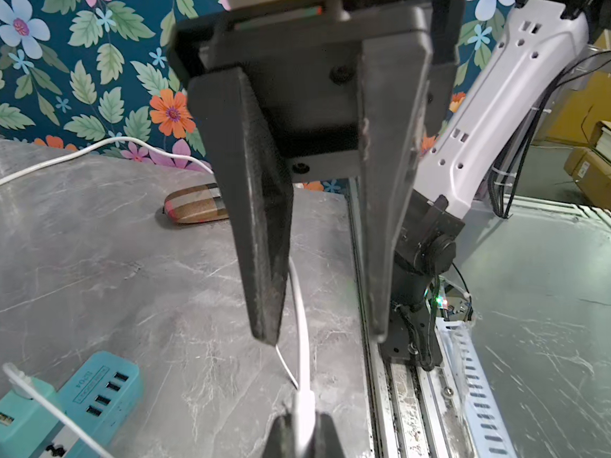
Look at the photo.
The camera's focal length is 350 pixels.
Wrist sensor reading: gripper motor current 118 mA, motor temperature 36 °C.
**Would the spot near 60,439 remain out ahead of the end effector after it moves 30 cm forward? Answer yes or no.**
No

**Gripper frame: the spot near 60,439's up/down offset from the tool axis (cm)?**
Looks like 16.6 cm down.

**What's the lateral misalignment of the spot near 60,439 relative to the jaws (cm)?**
19.0 cm left to line up with the spot near 60,439.

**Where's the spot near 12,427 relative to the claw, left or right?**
Confirmed: left.

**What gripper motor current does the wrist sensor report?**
118 mA

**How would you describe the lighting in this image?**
The scene is brightly and fairly evenly lit.

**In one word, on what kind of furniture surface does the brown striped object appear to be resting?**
Table

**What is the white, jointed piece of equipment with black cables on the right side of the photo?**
A robotic arm

